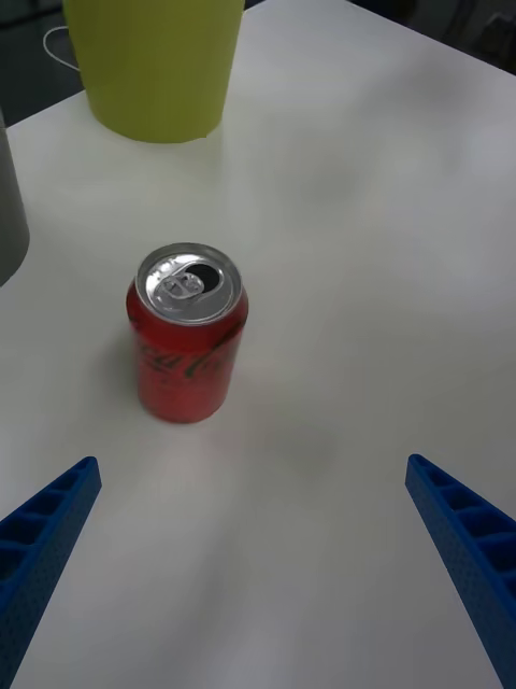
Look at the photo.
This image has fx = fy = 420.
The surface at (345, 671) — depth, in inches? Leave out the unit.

9.6

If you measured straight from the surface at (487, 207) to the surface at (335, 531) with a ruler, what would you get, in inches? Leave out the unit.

17.8

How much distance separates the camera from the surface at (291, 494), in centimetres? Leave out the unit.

29.2

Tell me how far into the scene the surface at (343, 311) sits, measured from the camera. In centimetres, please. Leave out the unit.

39.1

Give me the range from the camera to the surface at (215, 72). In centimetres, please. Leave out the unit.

44.7

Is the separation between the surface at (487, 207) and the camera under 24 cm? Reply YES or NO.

NO

